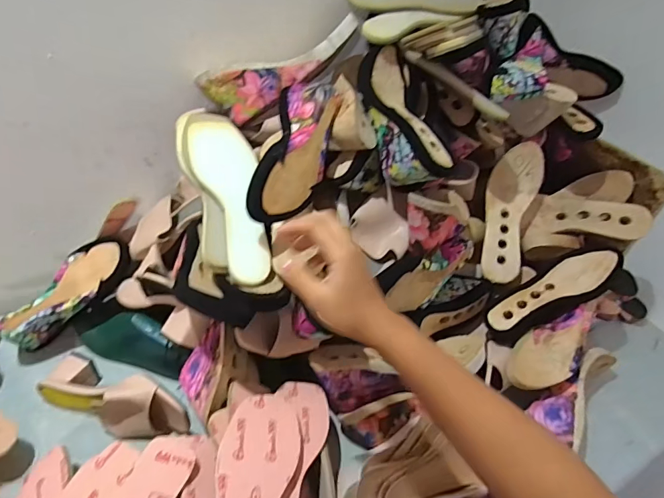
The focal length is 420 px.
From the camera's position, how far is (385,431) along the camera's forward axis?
587mm

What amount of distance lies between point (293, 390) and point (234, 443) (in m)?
0.118

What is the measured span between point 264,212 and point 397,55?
1.086 feet

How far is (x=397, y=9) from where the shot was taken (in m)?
0.655

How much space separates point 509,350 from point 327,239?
41.2 centimetres

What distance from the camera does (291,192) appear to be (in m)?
0.514

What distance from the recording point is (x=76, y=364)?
0.624 m

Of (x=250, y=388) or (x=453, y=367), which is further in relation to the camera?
(x=250, y=388)

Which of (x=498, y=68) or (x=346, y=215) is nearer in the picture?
(x=346, y=215)

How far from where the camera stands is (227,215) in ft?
1.786

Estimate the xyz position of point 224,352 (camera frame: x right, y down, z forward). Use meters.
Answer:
(-0.141, 0.135, 0.551)

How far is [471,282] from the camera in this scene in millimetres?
701

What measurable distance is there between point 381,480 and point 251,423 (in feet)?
0.535

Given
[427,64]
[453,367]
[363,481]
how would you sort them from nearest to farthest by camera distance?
[453,367], [363,481], [427,64]

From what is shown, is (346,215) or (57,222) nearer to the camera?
(346,215)

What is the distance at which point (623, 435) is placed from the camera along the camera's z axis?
66.1cm

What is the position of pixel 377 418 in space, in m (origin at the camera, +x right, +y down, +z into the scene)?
(0.063, 0.234, 0.583)

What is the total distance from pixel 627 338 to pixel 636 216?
26.9cm

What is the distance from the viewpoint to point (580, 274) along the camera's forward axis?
2.192ft

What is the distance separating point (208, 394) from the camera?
1.752 feet

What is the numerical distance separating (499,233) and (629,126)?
0.325 metres

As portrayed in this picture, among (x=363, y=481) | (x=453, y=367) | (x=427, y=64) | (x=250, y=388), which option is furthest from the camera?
(x=427, y=64)

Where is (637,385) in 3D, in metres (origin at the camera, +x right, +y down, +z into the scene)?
(0.522, 0.233, 0.720)
